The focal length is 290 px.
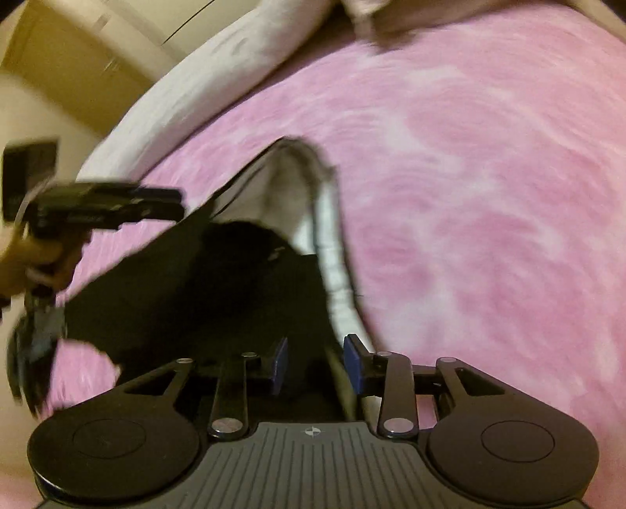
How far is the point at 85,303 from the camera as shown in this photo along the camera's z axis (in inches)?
19.46

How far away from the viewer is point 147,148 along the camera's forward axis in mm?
575

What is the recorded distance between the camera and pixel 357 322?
17.9cm

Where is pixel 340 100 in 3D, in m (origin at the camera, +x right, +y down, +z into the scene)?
(0.038, -0.187, 0.280)

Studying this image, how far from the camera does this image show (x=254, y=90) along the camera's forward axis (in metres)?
0.436

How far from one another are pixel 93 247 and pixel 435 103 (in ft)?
2.798

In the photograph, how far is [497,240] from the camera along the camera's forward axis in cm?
14.4

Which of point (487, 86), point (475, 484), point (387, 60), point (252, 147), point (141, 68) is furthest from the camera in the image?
point (141, 68)

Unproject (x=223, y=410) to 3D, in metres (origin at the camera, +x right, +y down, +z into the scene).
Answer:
(-0.019, 0.033, 0.061)

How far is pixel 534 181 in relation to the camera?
13.8cm

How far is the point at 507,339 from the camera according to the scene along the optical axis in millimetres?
123

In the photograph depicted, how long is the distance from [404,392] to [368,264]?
0.420 feet

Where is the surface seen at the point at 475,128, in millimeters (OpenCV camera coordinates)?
(129, -107, 175)

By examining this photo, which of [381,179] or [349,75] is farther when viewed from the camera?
[349,75]

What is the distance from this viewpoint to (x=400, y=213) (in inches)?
7.41

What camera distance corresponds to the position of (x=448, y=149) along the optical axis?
0.183 metres

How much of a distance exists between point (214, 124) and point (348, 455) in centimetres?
54.1

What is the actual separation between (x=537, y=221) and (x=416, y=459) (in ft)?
0.524

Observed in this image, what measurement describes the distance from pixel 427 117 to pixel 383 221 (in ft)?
0.350

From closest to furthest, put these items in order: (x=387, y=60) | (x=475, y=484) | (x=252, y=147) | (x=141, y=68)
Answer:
(x=475, y=484), (x=387, y=60), (x=252, y=147), (x=141, y=68)

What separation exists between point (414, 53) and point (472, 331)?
0.296 m

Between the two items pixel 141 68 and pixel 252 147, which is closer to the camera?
pixel 252 147
